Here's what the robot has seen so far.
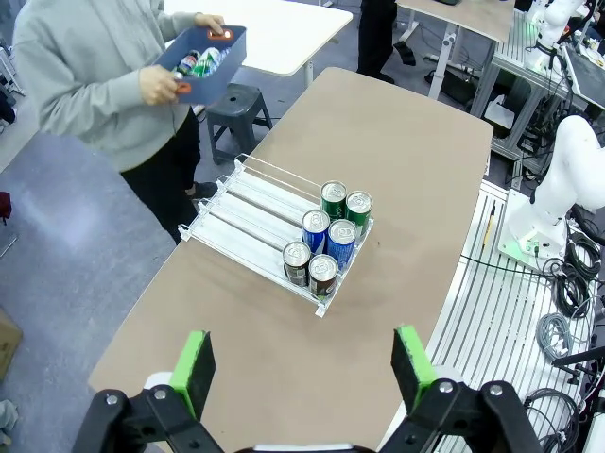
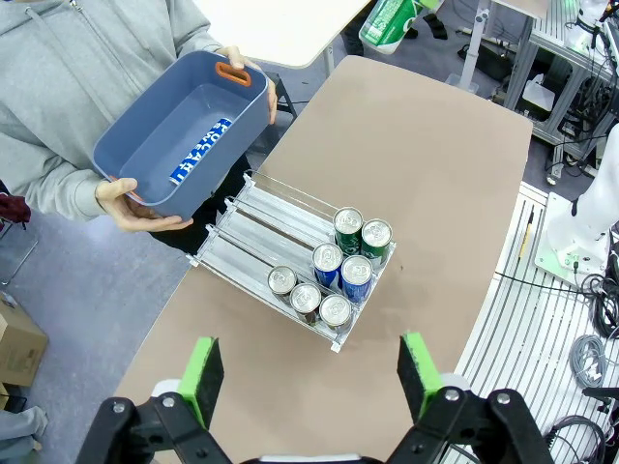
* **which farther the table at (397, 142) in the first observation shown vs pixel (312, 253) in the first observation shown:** the table at (397, 142) in the first observation shown
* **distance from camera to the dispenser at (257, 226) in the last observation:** 76.5 cm
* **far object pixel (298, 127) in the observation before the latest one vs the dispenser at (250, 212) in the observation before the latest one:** pixel (298, 127) in the observation before the latest one
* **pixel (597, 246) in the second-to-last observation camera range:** 85.5 cm
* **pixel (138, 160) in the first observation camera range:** 91.7 cm
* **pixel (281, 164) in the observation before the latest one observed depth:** 87.4 cm
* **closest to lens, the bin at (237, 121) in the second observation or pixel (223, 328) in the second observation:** the bin at (237, 121) in the second observation
